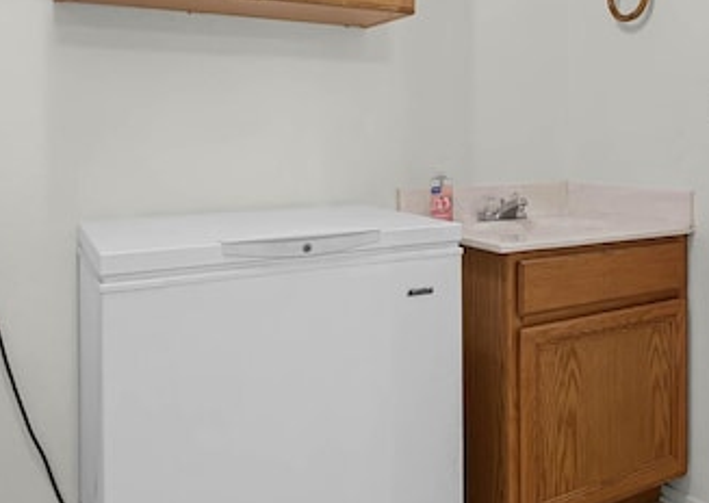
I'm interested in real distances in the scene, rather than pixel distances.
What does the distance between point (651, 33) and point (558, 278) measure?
0.89m

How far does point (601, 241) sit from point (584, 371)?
354mm

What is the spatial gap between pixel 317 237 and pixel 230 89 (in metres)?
0.72

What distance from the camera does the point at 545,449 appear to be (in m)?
1.93

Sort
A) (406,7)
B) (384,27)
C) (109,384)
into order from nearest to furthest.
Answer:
(109,384), (406,7), (384,27)

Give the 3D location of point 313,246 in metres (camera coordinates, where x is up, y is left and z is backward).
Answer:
(0.02, 0.08, -1.52)

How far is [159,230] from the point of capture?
170cm

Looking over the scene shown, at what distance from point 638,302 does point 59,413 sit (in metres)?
1.54

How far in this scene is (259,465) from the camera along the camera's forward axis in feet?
5.07

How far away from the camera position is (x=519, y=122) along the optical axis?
2.46 metres

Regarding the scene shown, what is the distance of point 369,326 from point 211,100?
0.82 metres

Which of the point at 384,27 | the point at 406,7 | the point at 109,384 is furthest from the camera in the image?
the point at 384,27

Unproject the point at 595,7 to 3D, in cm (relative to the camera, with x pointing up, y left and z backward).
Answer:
(84, -82, -235)

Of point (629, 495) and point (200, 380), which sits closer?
point (200, 380)

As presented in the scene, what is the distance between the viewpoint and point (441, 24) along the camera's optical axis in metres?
2.29

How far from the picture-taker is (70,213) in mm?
1926

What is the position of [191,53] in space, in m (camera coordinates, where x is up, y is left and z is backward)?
(0.53, 0.43, -1.99)

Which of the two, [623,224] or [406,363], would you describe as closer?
[406,363]

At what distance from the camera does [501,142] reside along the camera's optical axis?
2.43m

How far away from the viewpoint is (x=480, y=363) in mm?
1963

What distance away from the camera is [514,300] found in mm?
1839

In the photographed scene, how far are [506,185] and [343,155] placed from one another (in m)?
0.61

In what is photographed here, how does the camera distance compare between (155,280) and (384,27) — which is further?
(384,27)
